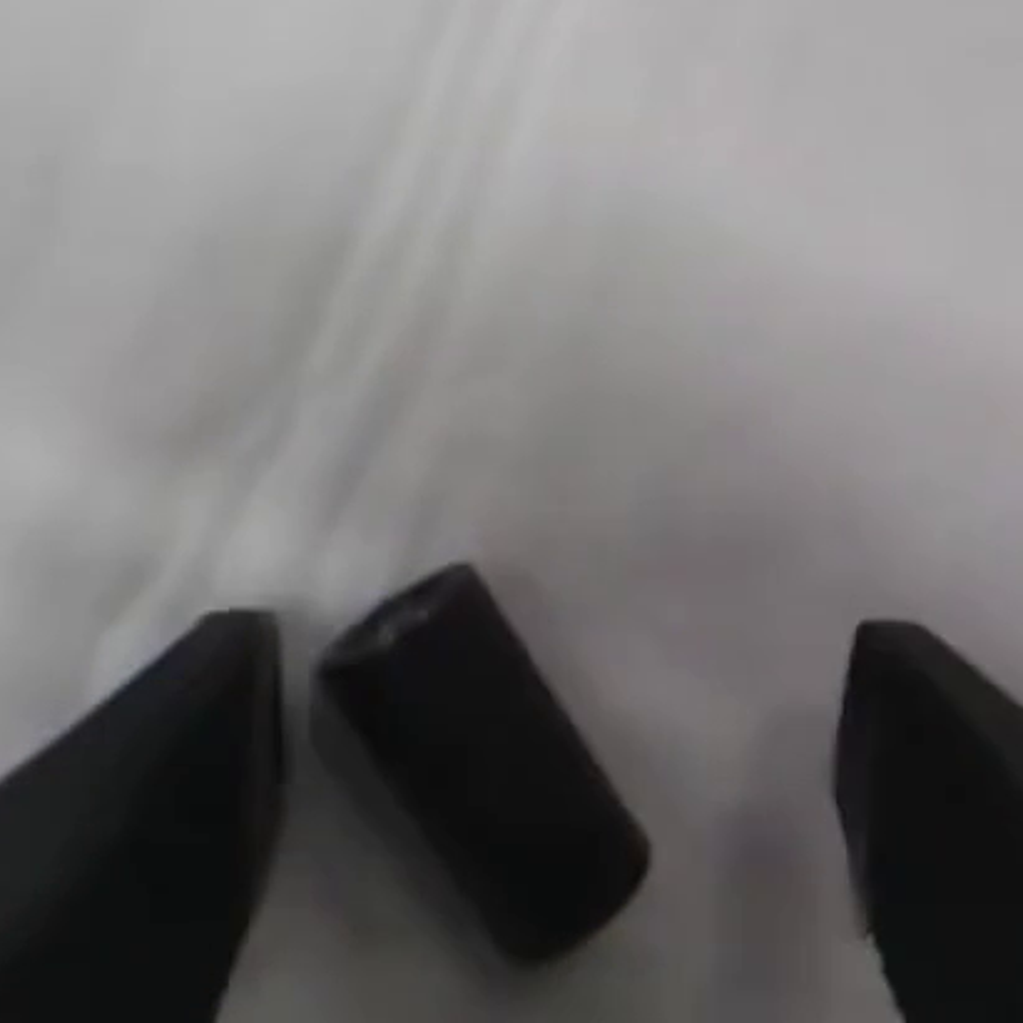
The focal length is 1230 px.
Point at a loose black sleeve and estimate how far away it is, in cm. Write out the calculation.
Pixel: (484, 755)
Opposite edges: (372, 611), (584, 939)
Size in pixels = sqrt((584 - 372)**2 + (939 - 611)**2) = 391 px
Actual size ~ 3.6 cm
Depth = focal length * actual size / size in pixels = 1230 * 3.6 / 391 = 11.3 cm
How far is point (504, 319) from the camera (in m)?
0.131
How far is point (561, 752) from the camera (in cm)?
11.7
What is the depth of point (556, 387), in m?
0.131
